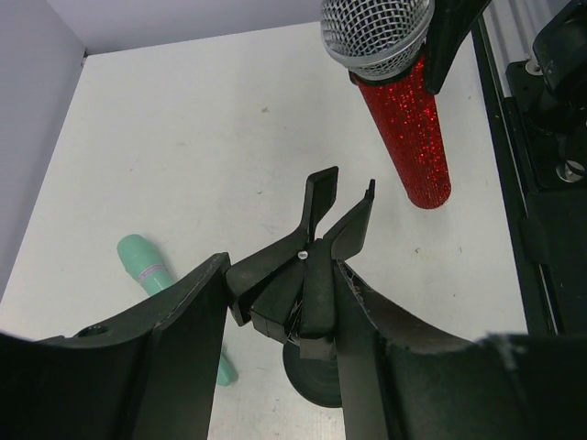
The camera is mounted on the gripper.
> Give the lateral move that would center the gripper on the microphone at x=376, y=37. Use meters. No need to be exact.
right: 0.04
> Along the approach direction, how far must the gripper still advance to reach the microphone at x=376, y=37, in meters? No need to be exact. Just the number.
0.08
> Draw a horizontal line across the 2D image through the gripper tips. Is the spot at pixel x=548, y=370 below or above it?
below
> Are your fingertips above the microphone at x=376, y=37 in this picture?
no
